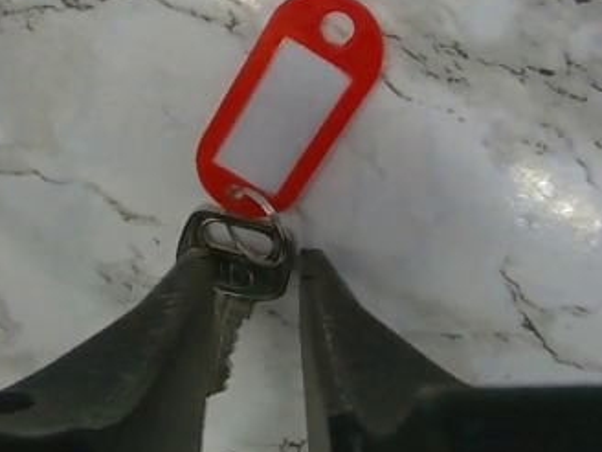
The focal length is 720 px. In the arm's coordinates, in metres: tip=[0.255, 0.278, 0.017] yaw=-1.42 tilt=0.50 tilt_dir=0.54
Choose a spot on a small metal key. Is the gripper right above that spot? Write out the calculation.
Small metal key: pixel (248, 276)
Going straight down, the gripper lands at: (255, 263)
Offset right in the image ≈ -0.001 m
Offset up in the image ≈ -0.003 m
Image right, in the arm's axes = (cos(yaw), sin(yaw)) = (cos(-1.42), sin(-1.42)) = (0.150, -0.989)
Image up, in the arm's axes = (-sin(yaw), cos(yaw)) = (0.989, 0.150)
Move = offset right · image right + offset up · image up = -0.001 · (0.150, -0.989) + (-0.003) · (0.989, 0.150) = (-0.003, 0.001) m
Goal = tip + move = (0.255, 0.278) + (-0.003, 0.001) = (0.252, 0.279) m
Distance to move = √((-0.003)² + 0.001²) = 0.003 m
Lined up (within 0.02 m)? 0.003 < 0.02, so yes
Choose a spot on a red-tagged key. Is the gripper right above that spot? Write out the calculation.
Red-tagged key: pixel (309, 70)
Going straight down, the gripper lands at: (255, 263)
Offset right in the image ≈ 0.010 m
Offset up in the image ≈ 0.042 m
Image right, in the arm's axes = (cos(yaw), sin(yaw)) = (cos(-1.42), sin(-1.42)) = (0.150, -0.989)
Image up, in the arm's axes = (-sin(yaw), cos(yaw)) = (0.989, 0.150)
Move = offset right · image right + offset up · image up = 0.010 · (0.150, -0.989) + 0.042 · (0.989, 0.150) = (0.043, -0.004) m
Goal = tip + move = (0.255, 0.278) + (0.043, -0.004) = (0.298, 0.274) m
Distance to move = √(0.043² + (-0.004)²) = 0.043 m
Lined up (within 0.02 m)? 0.043 ≥ 0.02, so no
